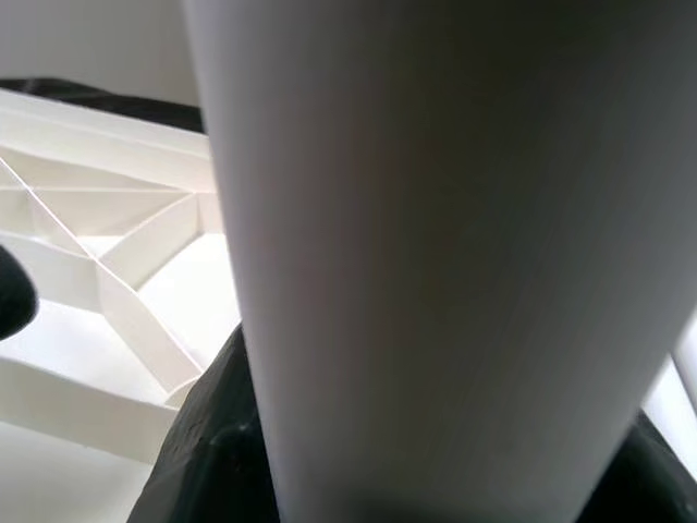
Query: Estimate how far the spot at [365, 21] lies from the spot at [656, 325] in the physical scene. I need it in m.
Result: Approximately 0.050 m.
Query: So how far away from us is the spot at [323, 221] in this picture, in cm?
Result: The spot at [323, 221] sits about 4.9 cm away.
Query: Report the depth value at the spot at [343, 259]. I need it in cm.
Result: That's 5.0 cm.
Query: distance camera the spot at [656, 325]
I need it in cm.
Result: Around 5.5 cm.
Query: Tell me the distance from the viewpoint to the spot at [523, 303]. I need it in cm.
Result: 4.8 cm or so.
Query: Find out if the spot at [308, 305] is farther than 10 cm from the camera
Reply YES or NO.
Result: NO
